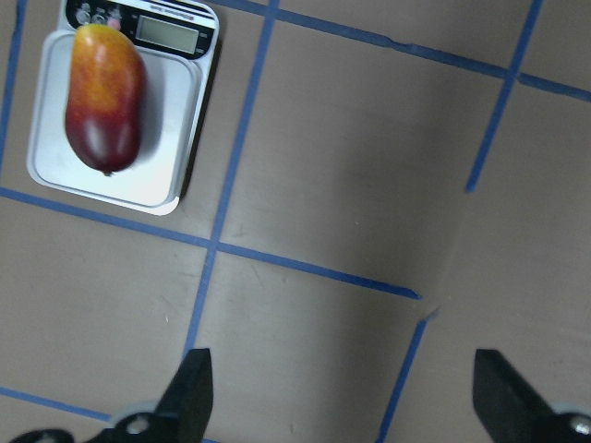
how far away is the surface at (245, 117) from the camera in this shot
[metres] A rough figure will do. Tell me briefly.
Measured from the camera, the surface at (245, 117) is 0.43 m away.
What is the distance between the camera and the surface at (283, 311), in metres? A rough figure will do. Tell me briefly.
The camera is separated from the surface at (283, 311) by 0.46 m.
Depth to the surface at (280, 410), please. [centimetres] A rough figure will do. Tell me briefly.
From where the picture was taken, the surface at (280, 410) is about 48 cm away.
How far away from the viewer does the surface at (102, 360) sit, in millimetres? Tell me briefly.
The surface at (102, 360) lies at roughly 475 mm from the camera.
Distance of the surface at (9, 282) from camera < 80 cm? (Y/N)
Y
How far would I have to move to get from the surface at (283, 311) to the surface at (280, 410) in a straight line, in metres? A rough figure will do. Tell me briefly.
Between the surface at (283, 311) and the surface at (280, 410), the distance is 0.12 m.
